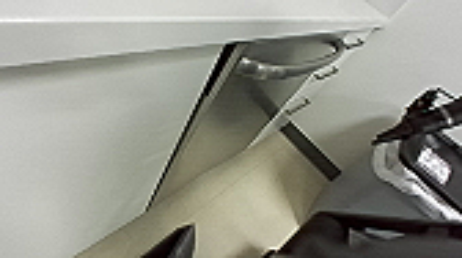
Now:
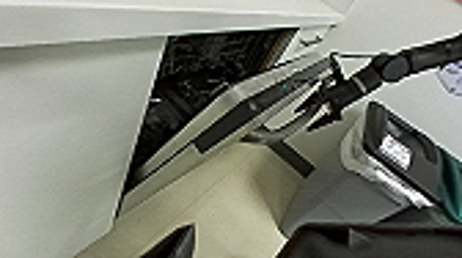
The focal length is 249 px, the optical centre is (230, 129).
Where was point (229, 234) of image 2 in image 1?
[250, 228]
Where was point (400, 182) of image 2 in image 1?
[434, 196]
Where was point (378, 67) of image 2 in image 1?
moved
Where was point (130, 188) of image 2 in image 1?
[168, 174]
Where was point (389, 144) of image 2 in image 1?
[427, 157]
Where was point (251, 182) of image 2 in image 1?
[276, 180]
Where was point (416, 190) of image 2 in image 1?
[452, 207]
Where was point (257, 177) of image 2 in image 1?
[282, 175]
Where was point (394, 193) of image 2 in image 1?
[427, 207]
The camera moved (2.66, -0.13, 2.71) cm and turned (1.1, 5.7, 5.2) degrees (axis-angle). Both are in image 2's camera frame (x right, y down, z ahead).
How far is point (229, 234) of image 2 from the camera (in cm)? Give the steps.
Match in image 1: (250, 228)
Lens distortion: small
Corrected for the turn = (250, 228) rotated by (-1.1, -5.7, -5.2) degrees = (234, 232)
Parallax in x = 234 − 229 = 5 px, too small to triangulate
Estimated depth ≈ 112.5 cm
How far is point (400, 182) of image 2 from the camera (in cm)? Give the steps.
Match in image 1: (434, 196)
Lens distortion: small
Corrected for the turn = (434, 196) rotated by (-1.1, -5.7, -5.2) degrees = (401, 180)
Parallax in y = 180 − 182 = -2 px, too small to triangulate
Estimated depth ≈ 81.1 cm
